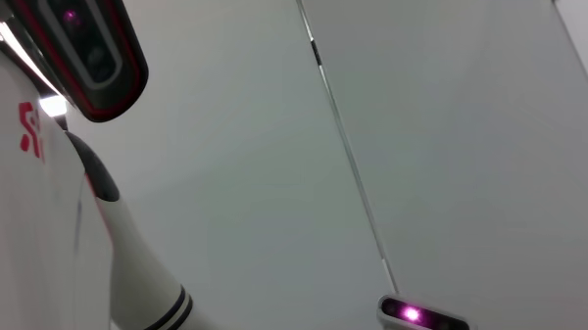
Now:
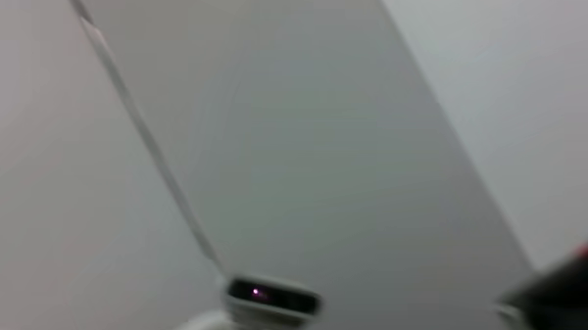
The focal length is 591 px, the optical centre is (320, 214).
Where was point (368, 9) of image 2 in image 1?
[576, 87]
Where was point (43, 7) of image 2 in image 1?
[286, 42]
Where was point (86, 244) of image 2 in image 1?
[285, 253]
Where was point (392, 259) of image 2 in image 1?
out of view
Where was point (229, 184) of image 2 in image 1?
[417, 226]
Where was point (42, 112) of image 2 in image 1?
[269, 131]
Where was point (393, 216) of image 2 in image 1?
[572, 291]
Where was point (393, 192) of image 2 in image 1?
[575, 267]
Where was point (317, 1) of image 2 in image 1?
[527, 73]
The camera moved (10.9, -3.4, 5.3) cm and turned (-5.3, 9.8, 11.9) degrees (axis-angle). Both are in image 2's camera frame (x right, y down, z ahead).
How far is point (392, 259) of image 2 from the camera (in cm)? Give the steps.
Match in image 1: out of view, so can't triangulate
Estimated depth ≈ 82.6 cm
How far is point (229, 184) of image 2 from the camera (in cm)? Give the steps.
Match in image 1: (417, 226)
Lens distortion: small
Corrected for the turn = (417, 226) rotated by (5.3, -9.8, -11.9) degrees = (311, 162)
Disparity in x = 311 − 229 = 82 px
Pixels from centre = 311 − 320 = -9 px
Depth = (focal length × move right − pixels from centre × move ahead) ÷ disparity = (591 × 10.9 − (-9) × 5.3) ÷ 82 = (6441.9 − (-47.7)) ÷ 82 = 6489.6 ÷ 82 = 79.1 cm
